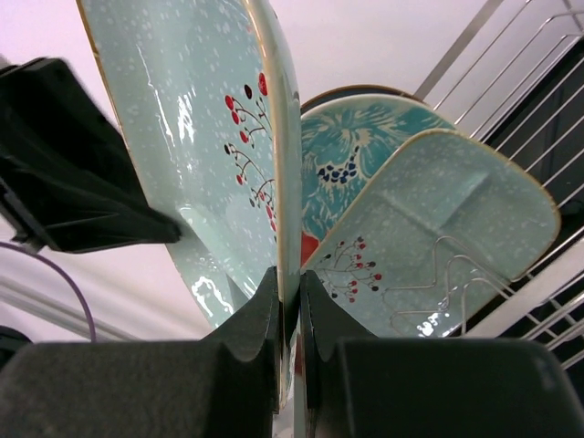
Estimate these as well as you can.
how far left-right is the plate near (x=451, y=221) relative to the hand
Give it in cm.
Roughly 12.1 centimeters right.
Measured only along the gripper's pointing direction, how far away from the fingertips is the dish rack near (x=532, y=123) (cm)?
25.2 centimeters in the pointing direction.
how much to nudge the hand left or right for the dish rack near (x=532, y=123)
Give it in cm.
Probably 26.0 centimeters right.
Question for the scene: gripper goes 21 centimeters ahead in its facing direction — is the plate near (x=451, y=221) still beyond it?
no
